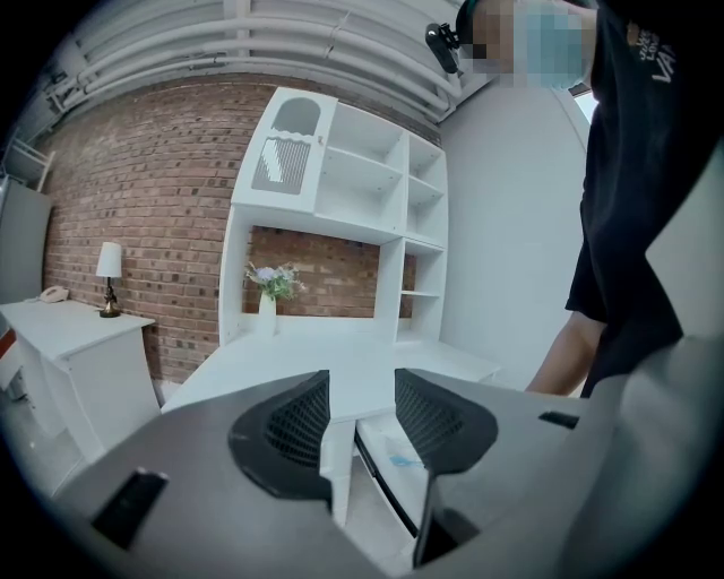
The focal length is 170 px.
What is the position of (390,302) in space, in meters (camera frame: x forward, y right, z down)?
(0.822, 0.133, 0.071)

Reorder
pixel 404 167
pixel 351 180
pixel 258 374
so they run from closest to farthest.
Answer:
pixel 258 374 → pixel 404 167 → pixel 351 180

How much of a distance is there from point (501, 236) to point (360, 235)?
875 mm

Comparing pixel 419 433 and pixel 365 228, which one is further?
pixel 365 228

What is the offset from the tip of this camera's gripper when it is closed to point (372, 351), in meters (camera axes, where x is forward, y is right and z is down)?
(0.577, 0.030, 0.211)

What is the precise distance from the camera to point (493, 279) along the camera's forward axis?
91.4 centimetres

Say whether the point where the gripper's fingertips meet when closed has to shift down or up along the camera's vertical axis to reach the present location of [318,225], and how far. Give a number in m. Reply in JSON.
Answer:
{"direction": "up", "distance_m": 0.330}

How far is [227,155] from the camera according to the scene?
67.8 centimetres

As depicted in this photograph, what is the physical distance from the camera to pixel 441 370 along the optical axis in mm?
540

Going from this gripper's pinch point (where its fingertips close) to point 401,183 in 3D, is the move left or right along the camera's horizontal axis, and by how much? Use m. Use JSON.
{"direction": "right", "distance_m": 0.180}

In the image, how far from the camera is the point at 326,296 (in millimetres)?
950

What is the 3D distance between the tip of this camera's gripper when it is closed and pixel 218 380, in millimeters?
466

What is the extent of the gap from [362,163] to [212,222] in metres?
0.828

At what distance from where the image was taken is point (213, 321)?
0.724m

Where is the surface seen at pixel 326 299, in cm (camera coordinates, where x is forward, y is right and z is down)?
(95.1, -21.0, 6.3)

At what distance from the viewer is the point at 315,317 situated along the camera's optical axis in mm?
859

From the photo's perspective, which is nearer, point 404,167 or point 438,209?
point 404,167

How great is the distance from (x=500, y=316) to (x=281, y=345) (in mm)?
1174

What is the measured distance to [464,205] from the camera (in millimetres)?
1113

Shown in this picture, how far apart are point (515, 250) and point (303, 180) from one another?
1.149 meters

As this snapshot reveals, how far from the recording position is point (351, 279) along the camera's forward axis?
39.33 inches

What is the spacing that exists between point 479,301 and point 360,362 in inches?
35.28

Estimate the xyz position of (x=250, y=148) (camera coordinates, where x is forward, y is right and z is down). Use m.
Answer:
(0.474, -0.432, -0.534)

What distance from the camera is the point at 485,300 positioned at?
956 millimetres

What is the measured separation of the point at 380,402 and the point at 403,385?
33.2 cm

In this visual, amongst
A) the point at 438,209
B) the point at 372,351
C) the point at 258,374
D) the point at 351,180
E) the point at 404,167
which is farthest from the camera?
the point at 438,209

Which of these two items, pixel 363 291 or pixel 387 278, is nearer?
pixel 387 278
